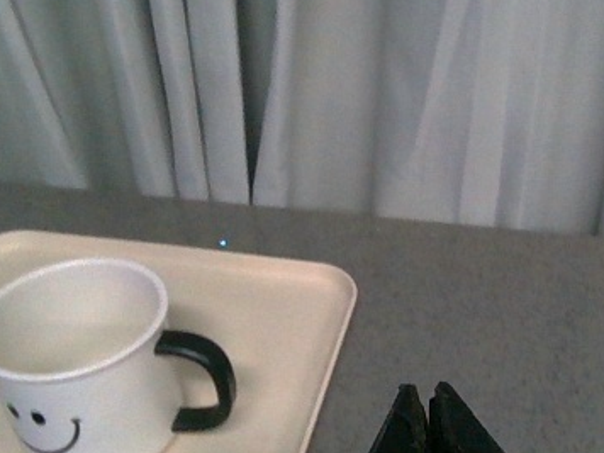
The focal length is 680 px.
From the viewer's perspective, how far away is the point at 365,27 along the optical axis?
50.5cm

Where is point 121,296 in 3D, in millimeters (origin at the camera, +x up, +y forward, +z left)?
(-39, 387, 100)

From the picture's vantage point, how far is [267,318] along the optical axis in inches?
18.99

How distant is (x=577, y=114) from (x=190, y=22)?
1.002 feet

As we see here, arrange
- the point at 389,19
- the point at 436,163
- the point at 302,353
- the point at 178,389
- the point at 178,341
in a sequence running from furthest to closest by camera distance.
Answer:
the point at 436,163 → the point at 389,19 → the point at 302,353 → the point at 178,389 → the point at 178,341

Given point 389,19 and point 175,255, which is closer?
point 389,19

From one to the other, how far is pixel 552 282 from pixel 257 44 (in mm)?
291

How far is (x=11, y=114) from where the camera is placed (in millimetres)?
652

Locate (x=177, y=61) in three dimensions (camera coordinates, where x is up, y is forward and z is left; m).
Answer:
(0.129, 0.550, 0.097)

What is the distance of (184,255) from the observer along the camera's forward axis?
54.8 cm

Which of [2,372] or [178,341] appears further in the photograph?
[178,341]

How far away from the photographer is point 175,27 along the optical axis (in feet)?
1.753

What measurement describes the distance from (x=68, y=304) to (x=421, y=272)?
25.6cm

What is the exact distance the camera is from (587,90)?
19.42 inches

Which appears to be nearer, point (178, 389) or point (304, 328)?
point (178, 389)

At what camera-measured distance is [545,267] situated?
51.2 centimetres

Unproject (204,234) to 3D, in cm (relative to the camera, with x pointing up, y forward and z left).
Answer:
(-0.8, 58.3, 8.1)

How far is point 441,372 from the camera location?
0.421 meters

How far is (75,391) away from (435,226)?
34.5 cm

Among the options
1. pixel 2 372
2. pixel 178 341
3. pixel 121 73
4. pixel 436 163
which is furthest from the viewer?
pixel 121 73

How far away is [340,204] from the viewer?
60.4 centimetres

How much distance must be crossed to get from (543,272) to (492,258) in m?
0.041

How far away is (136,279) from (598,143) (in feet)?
1.186
